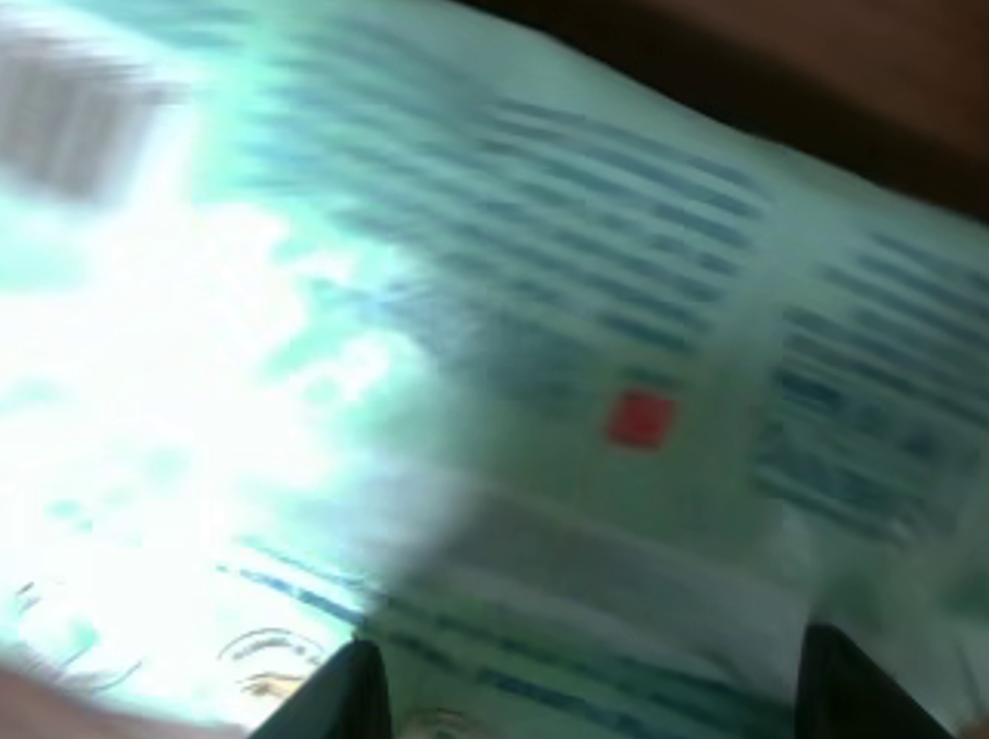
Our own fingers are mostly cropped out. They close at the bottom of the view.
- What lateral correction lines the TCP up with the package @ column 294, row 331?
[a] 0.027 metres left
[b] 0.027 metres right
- a
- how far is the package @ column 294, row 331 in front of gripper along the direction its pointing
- 0.016 metres
